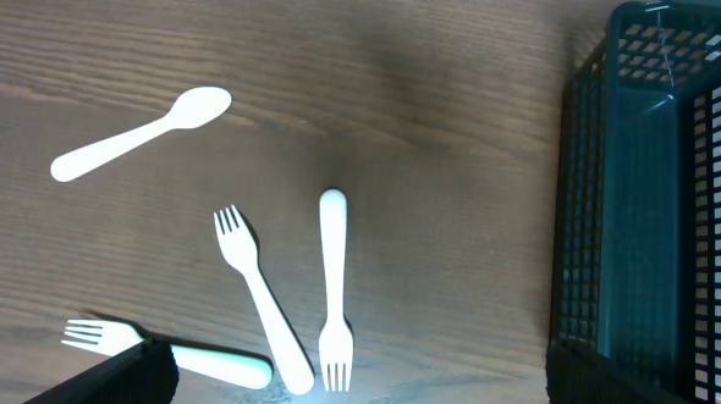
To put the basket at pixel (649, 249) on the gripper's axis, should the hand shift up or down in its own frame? down
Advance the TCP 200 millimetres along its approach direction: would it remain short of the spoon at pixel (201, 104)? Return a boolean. True
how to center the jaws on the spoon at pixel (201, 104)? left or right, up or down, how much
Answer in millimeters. 132 to the left, 12 up
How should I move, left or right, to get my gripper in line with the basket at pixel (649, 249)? right
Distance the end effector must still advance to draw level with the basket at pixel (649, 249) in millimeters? 213
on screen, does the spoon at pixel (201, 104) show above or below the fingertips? Above
